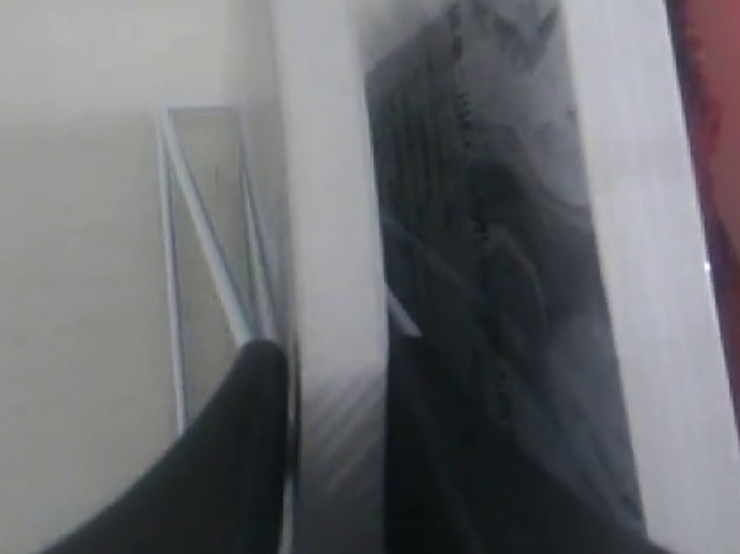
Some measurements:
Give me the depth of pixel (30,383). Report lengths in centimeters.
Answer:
about 30 centimeters
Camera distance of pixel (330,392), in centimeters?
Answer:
about 10 centimeters
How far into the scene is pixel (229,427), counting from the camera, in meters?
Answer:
about 0.09 meters
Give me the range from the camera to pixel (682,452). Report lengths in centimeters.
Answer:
about 12 centimeters
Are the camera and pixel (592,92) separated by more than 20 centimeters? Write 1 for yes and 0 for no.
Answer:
0
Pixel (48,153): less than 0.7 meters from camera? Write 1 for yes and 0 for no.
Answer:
1
